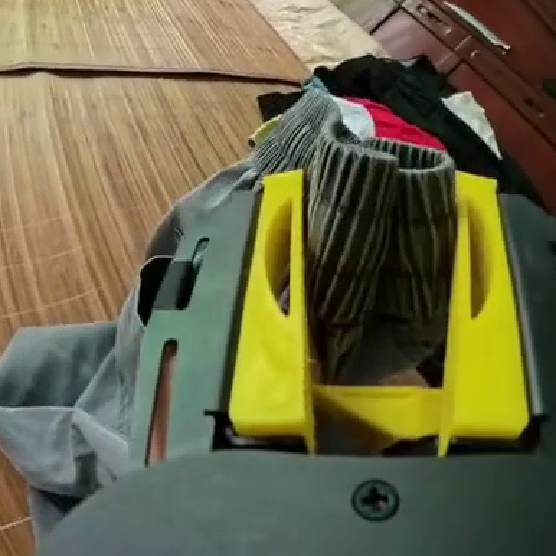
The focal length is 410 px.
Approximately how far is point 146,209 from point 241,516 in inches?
24.08

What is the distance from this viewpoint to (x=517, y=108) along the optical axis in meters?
1.09

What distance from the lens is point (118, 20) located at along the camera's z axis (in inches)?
33.20

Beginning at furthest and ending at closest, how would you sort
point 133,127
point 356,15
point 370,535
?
point 356,15, point 133,127, point 370,535

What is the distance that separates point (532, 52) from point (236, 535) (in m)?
1.62

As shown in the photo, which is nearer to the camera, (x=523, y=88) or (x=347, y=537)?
(x=347, y=537)

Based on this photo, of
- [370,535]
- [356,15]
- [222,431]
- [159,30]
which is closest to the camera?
[370,535]

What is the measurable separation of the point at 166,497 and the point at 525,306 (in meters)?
0.07

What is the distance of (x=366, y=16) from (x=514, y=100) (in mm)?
714

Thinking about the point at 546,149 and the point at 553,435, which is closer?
the point at 553,435

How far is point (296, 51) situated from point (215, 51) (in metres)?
0.36

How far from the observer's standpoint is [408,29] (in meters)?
1.28

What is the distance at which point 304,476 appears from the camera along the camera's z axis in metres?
0.06

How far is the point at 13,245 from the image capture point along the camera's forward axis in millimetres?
489

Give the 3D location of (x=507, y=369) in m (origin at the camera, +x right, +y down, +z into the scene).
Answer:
(0.041, 0.019, 0.067)

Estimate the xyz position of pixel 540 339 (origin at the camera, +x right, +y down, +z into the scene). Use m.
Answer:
(0.050, 0.014, 0.068)

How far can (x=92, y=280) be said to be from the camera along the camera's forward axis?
1.695 feet

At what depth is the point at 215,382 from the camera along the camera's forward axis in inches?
2.99

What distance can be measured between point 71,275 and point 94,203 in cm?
12.8

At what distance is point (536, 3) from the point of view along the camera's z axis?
103.4 centimetres

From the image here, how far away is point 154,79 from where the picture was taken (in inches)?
31.14

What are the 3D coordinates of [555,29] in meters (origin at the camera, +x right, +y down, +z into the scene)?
(0.971, -0.862, 1.018)

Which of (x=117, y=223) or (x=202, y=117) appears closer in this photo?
(x=117, y=223)
